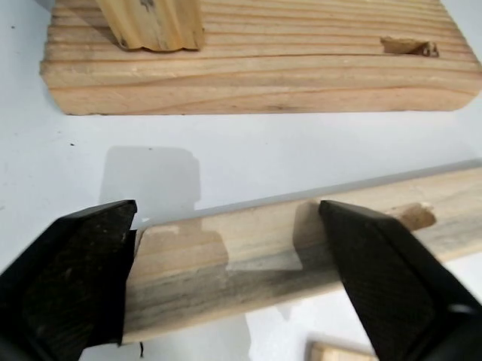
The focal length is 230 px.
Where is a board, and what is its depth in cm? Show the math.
Location: (206, 268)
Opposite edges: (288, 202), (313, 294)
Size in the image = √((313 − 288)² + (294 − 202)²) = 95 px
True size ≈ 3.9 cm
Depth = focal length × true size ÷ size in the image = 230 × 3.9 ÷ 95 = 9.4 cm
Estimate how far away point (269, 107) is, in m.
0.14
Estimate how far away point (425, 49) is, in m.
0.14
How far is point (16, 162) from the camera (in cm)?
11.9
